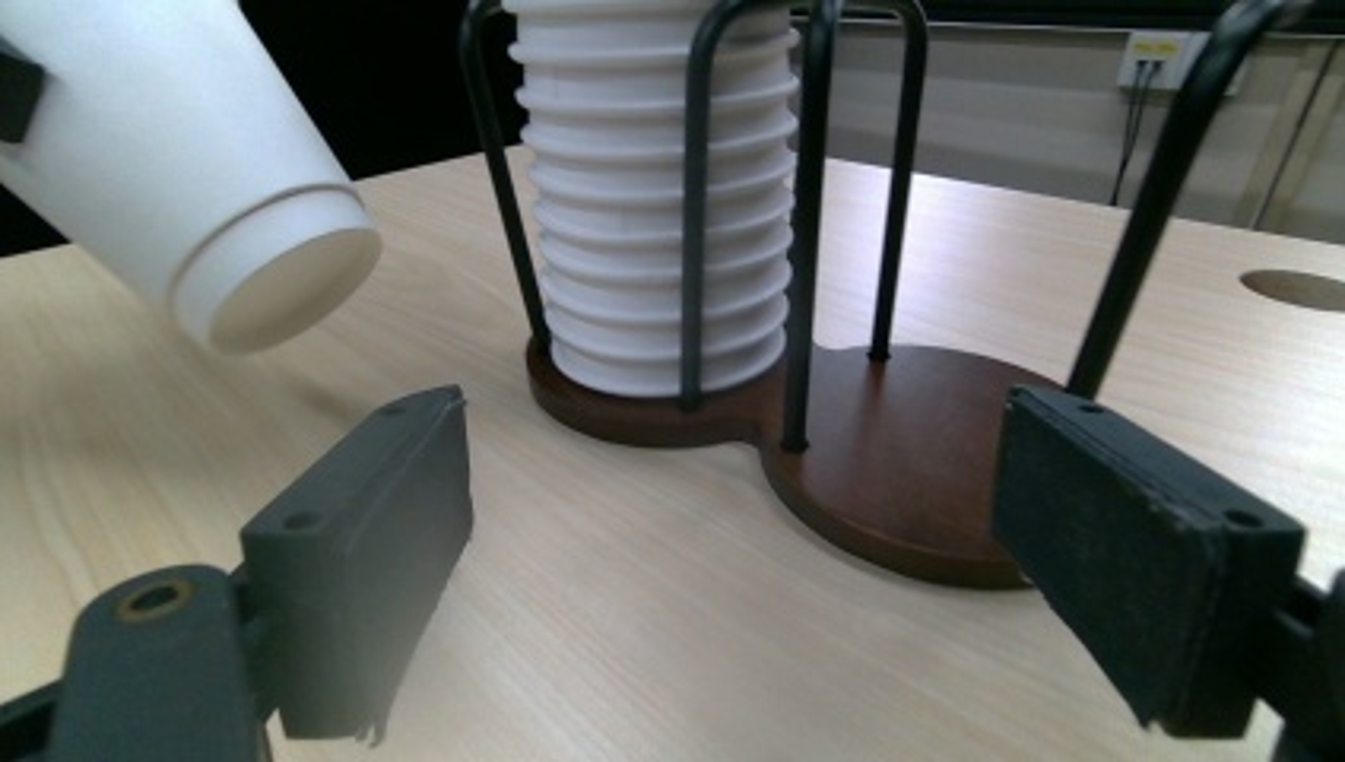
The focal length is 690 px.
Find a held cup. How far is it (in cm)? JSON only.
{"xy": [172, 163], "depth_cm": 17.7}
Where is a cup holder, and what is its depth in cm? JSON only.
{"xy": [896, 461], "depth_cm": 19.6}
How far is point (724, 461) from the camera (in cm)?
21.5
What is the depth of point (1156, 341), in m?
0.28
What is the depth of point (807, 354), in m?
0.19
